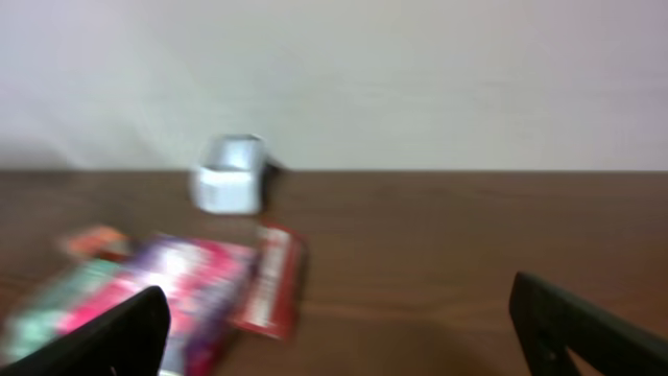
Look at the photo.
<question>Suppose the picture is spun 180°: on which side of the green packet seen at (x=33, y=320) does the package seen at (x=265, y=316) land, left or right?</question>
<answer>left</answer>
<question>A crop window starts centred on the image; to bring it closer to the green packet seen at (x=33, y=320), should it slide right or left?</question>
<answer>left</answer>
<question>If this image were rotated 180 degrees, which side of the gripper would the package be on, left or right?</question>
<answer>right</answer>
